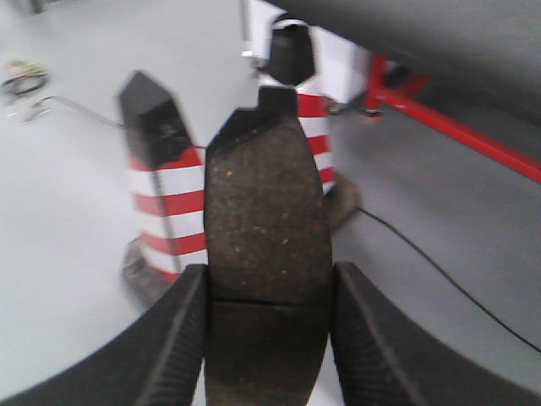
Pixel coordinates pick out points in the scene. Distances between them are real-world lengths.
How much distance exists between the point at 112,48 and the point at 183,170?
5.374 ft

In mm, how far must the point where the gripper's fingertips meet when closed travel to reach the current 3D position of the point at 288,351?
23

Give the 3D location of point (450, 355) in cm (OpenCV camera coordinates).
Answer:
(3.1, 2.9, 7.4)

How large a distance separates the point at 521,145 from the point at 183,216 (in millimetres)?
1294

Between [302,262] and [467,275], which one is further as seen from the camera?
[467,275]

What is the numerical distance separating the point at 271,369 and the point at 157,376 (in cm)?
7.1

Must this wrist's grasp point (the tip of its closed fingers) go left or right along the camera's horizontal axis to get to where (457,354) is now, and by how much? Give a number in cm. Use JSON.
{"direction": "right", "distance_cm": 3.4}

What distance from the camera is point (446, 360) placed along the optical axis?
73 mm

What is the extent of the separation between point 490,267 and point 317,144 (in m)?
0.644

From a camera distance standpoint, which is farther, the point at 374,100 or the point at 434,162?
the point at 374,100

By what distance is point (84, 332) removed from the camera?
3.953ft

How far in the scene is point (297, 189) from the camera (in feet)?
0.423

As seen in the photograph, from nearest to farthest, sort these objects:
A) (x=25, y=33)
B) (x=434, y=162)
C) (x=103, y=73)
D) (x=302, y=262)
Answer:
1. (x=302, y=262)
2. (x=434, y=162)
3. (x=103, y=73)
4. (x=25, y=33)

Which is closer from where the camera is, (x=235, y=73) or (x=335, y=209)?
(x=335, y=209)

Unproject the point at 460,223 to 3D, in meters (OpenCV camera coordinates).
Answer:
(0.616, 0.110, 1.373)

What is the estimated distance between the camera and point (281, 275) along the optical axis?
0.125 metres

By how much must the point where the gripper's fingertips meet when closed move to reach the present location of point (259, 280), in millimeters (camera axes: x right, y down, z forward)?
(-3, -3, 5)

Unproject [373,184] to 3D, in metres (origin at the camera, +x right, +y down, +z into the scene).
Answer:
(0.366, -0.019, 1.500)

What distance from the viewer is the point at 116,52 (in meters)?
2.217

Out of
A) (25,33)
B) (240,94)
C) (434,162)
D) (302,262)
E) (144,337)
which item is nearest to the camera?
(144,337)

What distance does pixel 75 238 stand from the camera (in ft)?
4.674

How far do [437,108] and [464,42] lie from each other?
123.2 cm

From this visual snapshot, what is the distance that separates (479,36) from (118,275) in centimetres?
116.5

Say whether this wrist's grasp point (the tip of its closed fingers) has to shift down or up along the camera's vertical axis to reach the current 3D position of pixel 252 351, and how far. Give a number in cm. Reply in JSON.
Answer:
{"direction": "down", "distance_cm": 2.0}

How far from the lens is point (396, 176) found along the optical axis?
1.518m

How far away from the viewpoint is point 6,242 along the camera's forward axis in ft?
4.702

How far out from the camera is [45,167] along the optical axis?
5.449 ft
